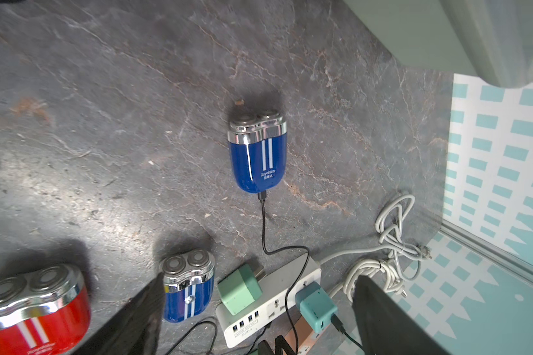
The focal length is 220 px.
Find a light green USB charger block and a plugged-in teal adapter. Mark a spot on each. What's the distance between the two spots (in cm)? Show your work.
Light green USB charger block: at (239, 288), depth ≈ 25.7 cm
Plugged-in teal adapter: at (316, 304), depth ≈ 29.9 cm
Offset across the image ≈ 11.2 cm
Depth offset = 29.9 − 25.7 = 4.2 cm
Total distance = √(offset across the image² + depth offset²) = √(11.2² + 4.2²) = 12.0 cm
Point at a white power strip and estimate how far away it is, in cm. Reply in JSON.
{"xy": [240, 325], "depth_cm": 27.7}
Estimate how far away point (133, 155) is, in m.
0.168
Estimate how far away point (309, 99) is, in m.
0.230
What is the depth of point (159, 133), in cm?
17.1
